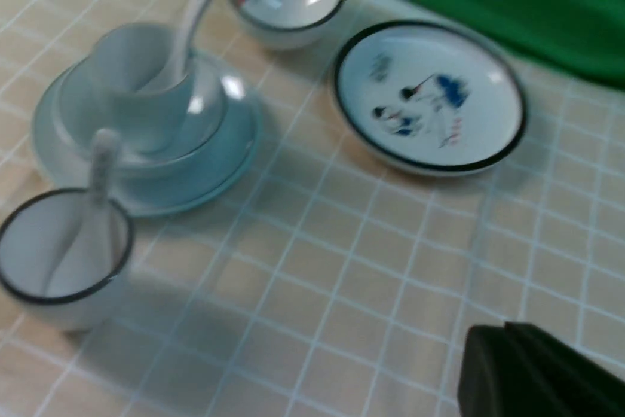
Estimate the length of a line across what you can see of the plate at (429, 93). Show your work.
True span: about 18.6 cm
Opposite edges: (334, 98), (524, 98)
Apparent span = 524 - 334 = 190 px
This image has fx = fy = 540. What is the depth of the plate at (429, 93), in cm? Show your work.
Distance from the camera = focal length * true span / apparent span = 540 * 18.6 / 190 = 52.9 cm
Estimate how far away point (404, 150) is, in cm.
49.2
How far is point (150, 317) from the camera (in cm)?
37.9
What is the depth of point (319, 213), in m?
0.449
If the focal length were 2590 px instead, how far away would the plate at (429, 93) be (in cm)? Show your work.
Distance from the camera = focal length * true span / apparent span = 2590 * 18.6 / 190 = 253.5 cm
